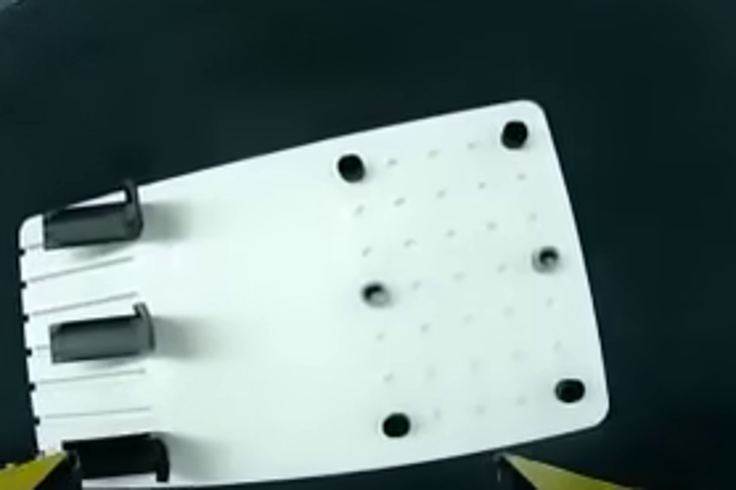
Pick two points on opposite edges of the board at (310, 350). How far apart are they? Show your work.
True size: about 15.9 cm
Edge pixels: (271, 153), (335, 473)
Size in the image = sqrt((335 - 271)^2 + (473 - 153)^2) = 326 px
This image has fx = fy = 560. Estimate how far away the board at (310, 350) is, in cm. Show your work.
Depth = focal length * true size / size in the image = 560 * 15.9 / 326 = 27.3 cm
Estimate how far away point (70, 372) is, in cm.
28.9
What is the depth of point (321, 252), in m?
0.27
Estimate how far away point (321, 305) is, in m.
0.26
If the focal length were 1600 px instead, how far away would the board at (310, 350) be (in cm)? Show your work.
Depth = focal length * true size / size in the image = 1600 * 15.9 / 326 = 78.0 cm
